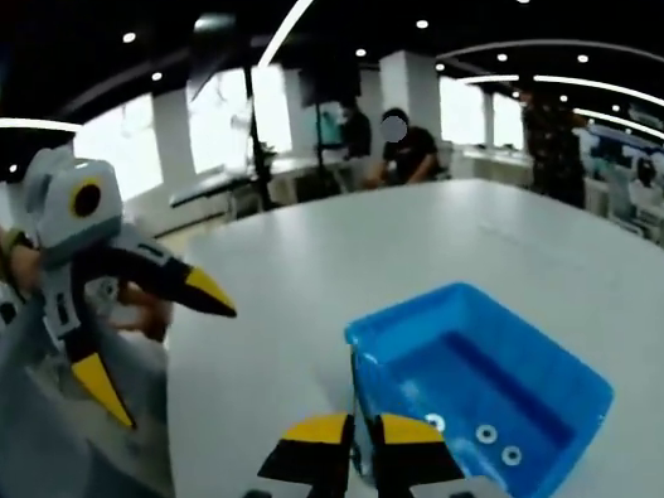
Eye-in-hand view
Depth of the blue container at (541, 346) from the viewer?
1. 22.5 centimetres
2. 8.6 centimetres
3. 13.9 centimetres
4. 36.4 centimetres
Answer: 3
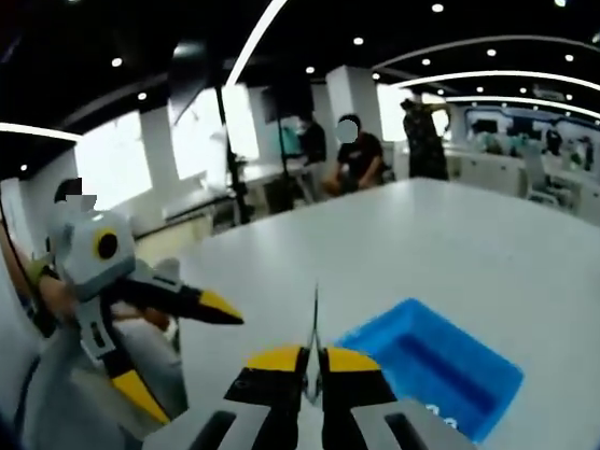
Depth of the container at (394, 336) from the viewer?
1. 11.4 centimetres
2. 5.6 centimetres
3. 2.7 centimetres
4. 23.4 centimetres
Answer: 4
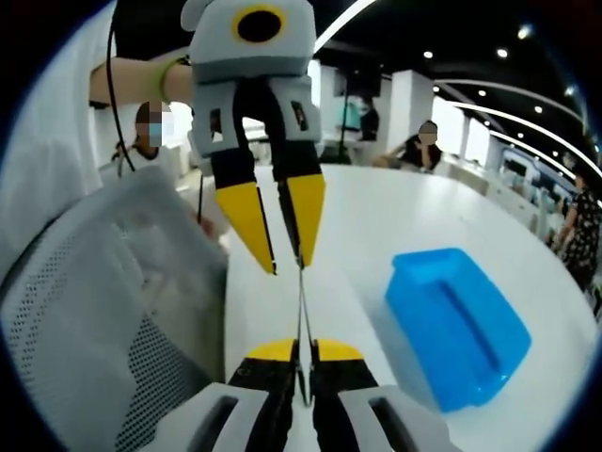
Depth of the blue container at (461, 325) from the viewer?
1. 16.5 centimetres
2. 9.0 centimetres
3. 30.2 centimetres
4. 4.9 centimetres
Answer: 1
